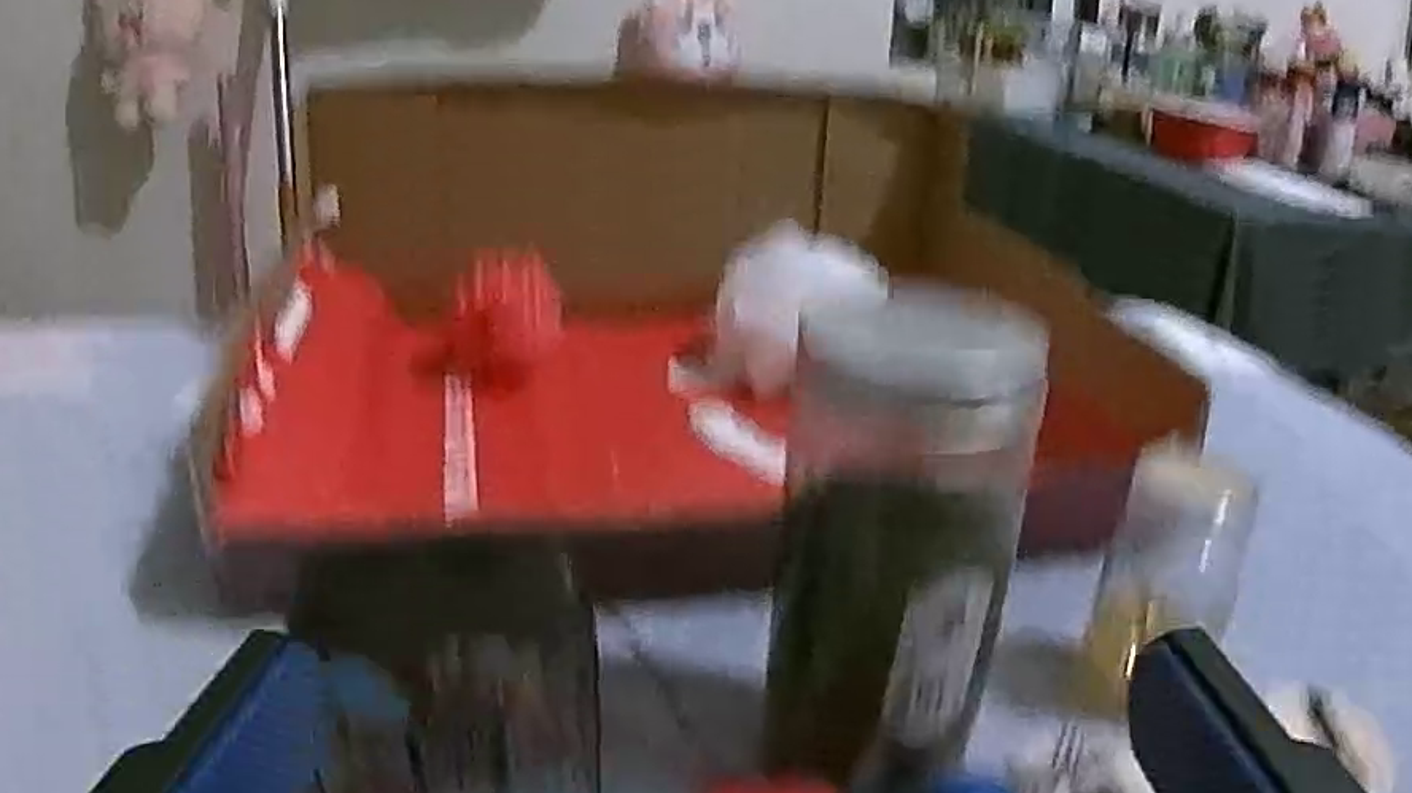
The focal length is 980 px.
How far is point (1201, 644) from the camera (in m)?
0.098
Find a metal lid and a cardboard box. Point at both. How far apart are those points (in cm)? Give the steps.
Metal lid: at (929, 342), depth ≈ 20.3 cm
Cardboard box: at (638, 185), depth ≈ 51.7 cm
Offset across the image ≈ 12.7 cm
Depth offset = 51.7 - 20.3 = 31.4 cm
Distance = sqrt(offset across the image^2 + depth offset^2) = sqrt(12.7^2 + 31.4^2) = 33.9 cm
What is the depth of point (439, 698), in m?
0.193
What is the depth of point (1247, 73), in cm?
138.9
